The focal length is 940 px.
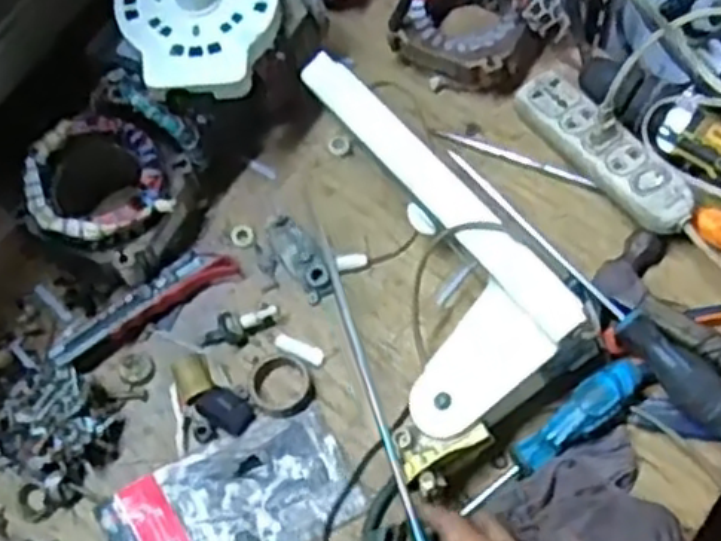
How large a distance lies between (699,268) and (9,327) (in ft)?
1.785

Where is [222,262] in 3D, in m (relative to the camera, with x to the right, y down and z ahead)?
(-0.108, -0.006, 0.755)

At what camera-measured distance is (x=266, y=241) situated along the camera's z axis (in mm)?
768

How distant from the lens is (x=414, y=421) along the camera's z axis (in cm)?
64.3

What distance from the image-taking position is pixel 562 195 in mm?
765

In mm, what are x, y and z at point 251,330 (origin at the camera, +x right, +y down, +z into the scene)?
(-83, 47, 734)

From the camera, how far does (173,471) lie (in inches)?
27.16

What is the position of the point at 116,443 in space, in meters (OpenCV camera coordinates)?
(-0.182, 0.130, 0.710)

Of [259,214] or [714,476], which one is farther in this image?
[259,214]

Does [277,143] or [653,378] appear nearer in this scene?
[653,378]

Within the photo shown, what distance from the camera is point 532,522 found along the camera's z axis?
24.50 inches

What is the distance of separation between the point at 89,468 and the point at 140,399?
0.205ft

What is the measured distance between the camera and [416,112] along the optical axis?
0.810 metres

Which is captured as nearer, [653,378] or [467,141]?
[653,378]

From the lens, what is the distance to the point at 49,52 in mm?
811

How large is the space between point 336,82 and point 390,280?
0.155 metres

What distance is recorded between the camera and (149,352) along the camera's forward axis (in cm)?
73.5

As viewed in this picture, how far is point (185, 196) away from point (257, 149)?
84 mm

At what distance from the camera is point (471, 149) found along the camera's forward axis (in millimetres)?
782

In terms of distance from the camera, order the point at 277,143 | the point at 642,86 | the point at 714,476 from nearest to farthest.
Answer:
1. the point at 714,476
2. the point at 642,86
3. the point at 277,143

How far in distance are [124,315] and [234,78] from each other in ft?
0.650

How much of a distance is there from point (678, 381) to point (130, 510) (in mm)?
408

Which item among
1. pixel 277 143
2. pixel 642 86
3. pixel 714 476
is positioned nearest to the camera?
pixel 714 476
